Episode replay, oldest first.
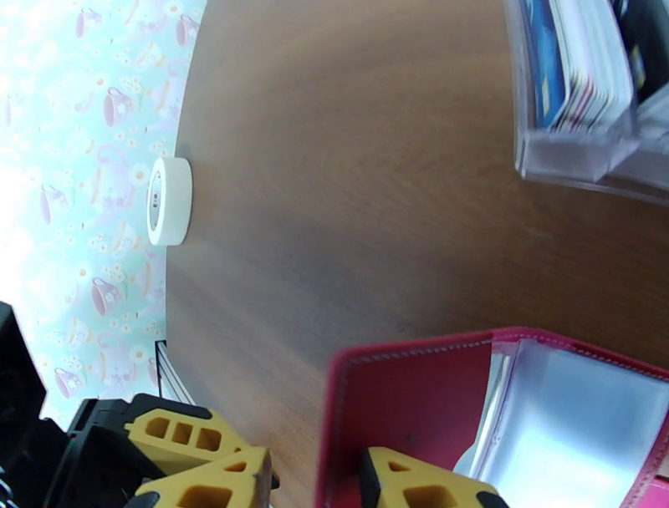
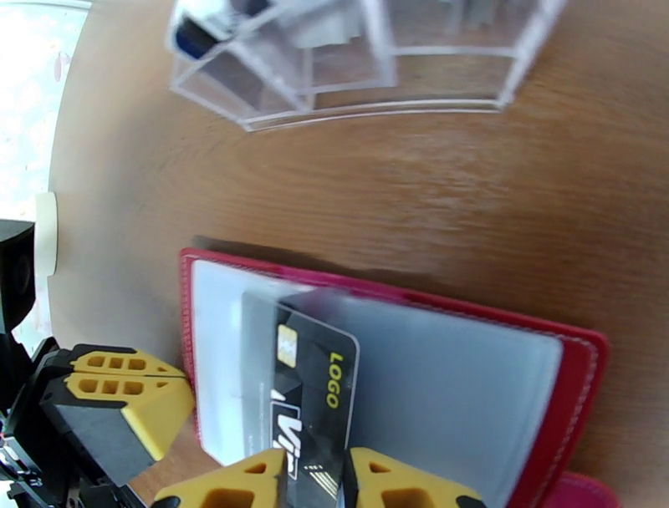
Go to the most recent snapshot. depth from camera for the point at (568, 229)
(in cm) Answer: 7 centimeters.
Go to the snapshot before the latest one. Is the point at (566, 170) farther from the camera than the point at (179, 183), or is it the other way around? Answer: The point at (179, 183).
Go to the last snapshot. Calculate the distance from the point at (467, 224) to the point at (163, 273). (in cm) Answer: 15 centimeters.
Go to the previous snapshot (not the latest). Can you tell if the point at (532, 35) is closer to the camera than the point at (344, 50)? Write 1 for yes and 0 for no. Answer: 1
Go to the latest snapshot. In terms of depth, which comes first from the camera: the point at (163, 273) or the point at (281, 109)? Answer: The point at (281, 109).
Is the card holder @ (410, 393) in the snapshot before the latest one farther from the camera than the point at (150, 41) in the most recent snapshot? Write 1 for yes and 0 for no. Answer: 0
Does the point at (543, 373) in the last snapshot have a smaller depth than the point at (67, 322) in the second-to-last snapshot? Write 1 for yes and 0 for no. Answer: 1
